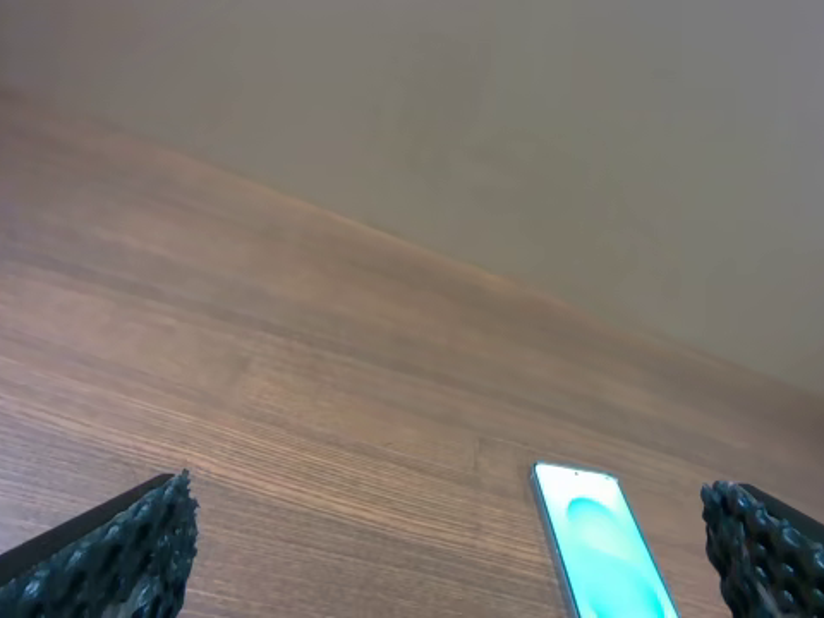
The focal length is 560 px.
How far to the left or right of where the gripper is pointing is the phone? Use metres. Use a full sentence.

The horizontal offset in the image from the tool tip to the phone is 0.087 meters right.

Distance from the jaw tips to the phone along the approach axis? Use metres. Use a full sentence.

The along-axis distance from the fingertips to the phone works out to 0.172 meters.

